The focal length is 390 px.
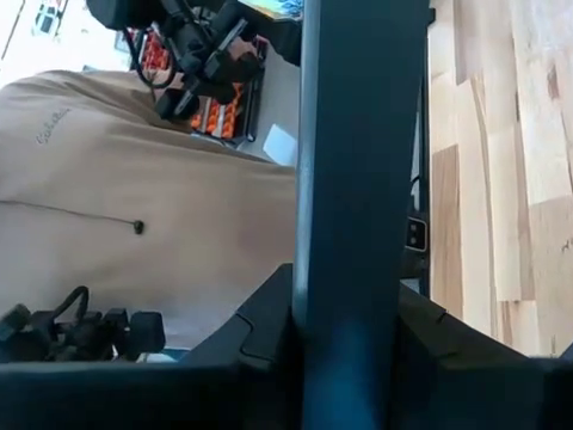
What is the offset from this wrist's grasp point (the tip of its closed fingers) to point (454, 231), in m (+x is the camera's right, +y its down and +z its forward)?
(0.208, 0.002, 0.393)

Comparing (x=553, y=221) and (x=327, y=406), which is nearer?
(x=327, y=406)

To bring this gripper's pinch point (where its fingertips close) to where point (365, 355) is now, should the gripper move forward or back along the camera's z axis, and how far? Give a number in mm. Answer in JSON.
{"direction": "back", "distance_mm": 35}

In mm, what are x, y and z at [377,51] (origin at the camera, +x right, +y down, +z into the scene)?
(15, -27, 63)

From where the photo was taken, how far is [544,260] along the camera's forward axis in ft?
1.28

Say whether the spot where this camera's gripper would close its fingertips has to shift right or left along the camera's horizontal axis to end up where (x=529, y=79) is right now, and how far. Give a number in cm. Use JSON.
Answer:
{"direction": "right", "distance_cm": 27.8}

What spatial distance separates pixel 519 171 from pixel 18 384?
0.50m

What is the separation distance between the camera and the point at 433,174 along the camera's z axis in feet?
1.82

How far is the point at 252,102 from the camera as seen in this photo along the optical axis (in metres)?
3.69

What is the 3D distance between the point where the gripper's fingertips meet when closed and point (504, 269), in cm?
39.8

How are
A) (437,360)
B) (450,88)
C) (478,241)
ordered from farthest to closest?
(450,88) → (478,241) → (437,360)

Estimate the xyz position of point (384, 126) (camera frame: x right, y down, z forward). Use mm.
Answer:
(17, -15, 66)

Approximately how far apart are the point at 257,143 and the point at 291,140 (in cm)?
257.3

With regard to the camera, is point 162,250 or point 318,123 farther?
point 162,250

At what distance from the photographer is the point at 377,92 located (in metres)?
0.07

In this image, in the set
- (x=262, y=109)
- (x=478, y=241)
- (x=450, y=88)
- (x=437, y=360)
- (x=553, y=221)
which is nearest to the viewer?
(x=437, y=360)

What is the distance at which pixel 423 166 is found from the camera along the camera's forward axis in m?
0.58

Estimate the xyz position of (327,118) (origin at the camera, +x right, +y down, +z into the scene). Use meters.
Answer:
(0.007, -0.016, 0.066)

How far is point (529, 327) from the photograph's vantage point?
390mm

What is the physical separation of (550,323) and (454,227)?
16.3 centimetres

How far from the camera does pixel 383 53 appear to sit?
6.3 cm

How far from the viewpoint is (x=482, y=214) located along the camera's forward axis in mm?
470

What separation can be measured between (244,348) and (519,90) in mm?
523

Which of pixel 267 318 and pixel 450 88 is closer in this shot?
pixel 267 318

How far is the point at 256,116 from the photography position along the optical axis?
3695mm

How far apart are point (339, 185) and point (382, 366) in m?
0.04
